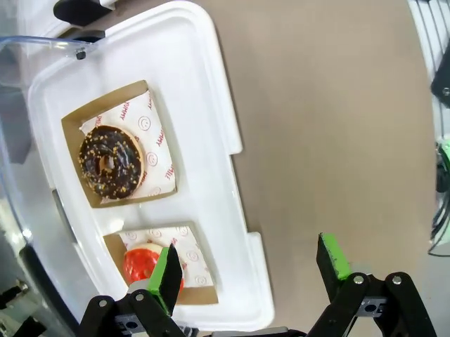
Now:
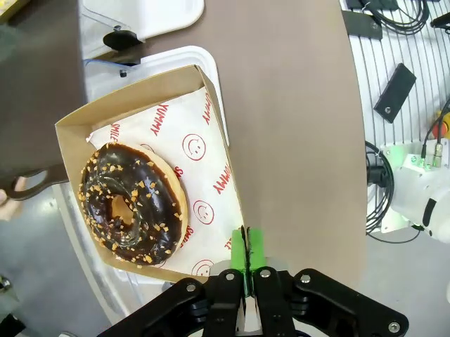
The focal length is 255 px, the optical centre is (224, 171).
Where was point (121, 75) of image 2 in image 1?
[78, 57]
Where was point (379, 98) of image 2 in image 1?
[435, 76]
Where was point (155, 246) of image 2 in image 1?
moved
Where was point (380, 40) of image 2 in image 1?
[427, 3]
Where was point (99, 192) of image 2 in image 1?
moved
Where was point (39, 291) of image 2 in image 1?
hidden
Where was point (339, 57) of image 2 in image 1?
[396, 13]
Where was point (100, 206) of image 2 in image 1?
moved
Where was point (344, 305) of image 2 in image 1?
on the gripper
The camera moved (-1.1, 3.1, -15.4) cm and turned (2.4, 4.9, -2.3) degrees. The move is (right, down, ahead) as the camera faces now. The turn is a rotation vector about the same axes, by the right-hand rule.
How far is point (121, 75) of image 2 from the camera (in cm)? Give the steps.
Same point in image 1: (78, 57)
Lens distortion: too large to triangulate
Estimated depth ≈ 40.0 cm
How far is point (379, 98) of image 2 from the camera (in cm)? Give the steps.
Same point in image 1: (435, 76)
Lens distortion: too large to triangulate
Estimated depth ≈ 52.3 cm
